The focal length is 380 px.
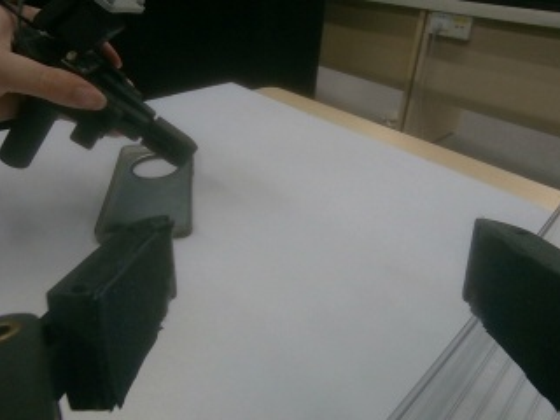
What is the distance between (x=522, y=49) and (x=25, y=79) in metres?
1.630

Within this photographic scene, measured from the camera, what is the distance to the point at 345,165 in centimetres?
43.6

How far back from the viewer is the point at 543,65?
1.353 m

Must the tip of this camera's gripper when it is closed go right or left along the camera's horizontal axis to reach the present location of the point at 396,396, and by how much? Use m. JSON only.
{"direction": "right", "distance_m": 0.054}

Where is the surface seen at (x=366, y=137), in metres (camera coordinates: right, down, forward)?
(0.115, -0.096, 0.504)

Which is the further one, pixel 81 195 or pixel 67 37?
pixel 81 195

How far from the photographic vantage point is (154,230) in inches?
3.35

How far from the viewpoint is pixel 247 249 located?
1.022 ft

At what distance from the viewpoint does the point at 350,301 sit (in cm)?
26.6

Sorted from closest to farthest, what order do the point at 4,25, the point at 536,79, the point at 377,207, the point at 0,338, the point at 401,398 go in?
the point at 0,338
the point at 401,398
the point at 4,25
the point at 377,207
the point at 536,79

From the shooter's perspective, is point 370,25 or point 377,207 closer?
point 377,207

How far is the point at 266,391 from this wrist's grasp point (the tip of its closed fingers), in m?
0.138

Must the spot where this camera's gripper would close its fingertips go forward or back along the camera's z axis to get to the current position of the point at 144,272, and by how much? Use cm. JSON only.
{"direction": "back", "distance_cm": 3.5}

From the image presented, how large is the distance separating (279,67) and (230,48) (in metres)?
0.252

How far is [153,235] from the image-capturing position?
8.3 cm

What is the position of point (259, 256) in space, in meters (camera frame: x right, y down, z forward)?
(-0.016, 0.037, 0.304)

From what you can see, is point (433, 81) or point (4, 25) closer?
point (4, 25)

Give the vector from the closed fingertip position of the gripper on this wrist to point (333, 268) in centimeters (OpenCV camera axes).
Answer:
(3.1, 3.9, 18.2)

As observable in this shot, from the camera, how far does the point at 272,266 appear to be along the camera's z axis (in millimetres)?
294

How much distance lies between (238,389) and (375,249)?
160mm

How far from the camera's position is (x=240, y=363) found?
0.740 feet

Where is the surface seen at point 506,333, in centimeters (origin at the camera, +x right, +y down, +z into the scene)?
(5.1, 2.8, 8.5)

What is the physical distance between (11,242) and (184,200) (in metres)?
0.143

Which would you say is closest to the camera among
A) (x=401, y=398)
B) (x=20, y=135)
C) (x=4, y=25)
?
(x=401, y=398)

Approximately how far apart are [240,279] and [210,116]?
32.7cm

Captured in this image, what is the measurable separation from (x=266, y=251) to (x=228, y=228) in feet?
0.148

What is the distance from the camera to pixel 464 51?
1522mm
